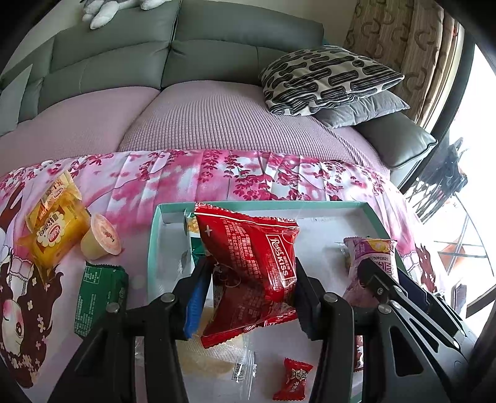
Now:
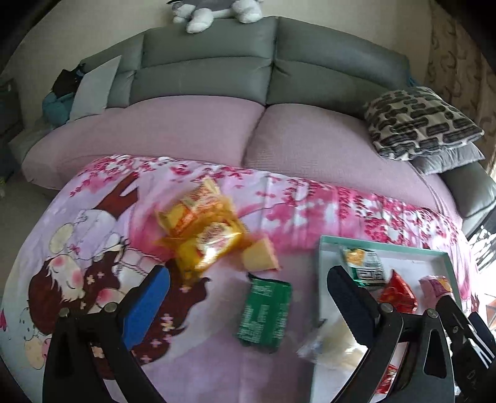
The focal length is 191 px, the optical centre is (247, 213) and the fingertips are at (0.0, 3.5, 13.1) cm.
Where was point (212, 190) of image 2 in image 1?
[66, 182]
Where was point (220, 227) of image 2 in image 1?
[55, 216]
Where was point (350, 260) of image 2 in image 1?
[192, 229]
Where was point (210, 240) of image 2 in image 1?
[46, 231]
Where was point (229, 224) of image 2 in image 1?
[63, 212]
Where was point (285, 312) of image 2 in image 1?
[112, 302]
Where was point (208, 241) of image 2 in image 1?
[44, 233]
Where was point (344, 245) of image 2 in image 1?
[191, 212]
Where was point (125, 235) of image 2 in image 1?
[11, 245]
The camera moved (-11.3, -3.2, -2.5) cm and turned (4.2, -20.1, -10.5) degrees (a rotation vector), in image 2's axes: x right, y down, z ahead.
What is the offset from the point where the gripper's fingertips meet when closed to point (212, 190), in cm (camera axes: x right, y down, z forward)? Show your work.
Same point in image 1: (66, 182)
Lens distortion: too large to triangulate
Estimated depth ~ 26.0 cm
Right of the camera = (x - centre x) * depth / focal length = (212 - 247) * 26.0 / 191 = -4.8 cm
Down from the camera = (y - centre y) * depth / focal length = (190 - 213) * 26.0 / 191 = -3.1 cm
From the fingertips = (right, down, depth) - fingertips = (-4.8, -3.1, 26.0) - (0.0, 3.5, 13.1) = (-4.8, -6.6, 12.9) cm
Would closing now pinch that exact spot? no
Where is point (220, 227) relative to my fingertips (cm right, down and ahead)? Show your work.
Same point in image 1: (55, 216)
Lens distortion: too large to triangulate
Estimated depth ~ 20.3 cm
Right of the camera = (x - centre x) * depth / focal length = (220 - 247) * 20.3 / 191 = -2.9 cm
Down from the camera = (y - centre y) * depth / focal length = (227 - 213) * 20.3 / 191 = 1.5 cm
From the fingertips = (right, down, depth) - fingertips = (-2.9, 1.5, 20.3) - (0.0, 3.5, 13.1) = (-2.9, -2.0, 7.2) cm
Would closing now pinch that exact spot? no
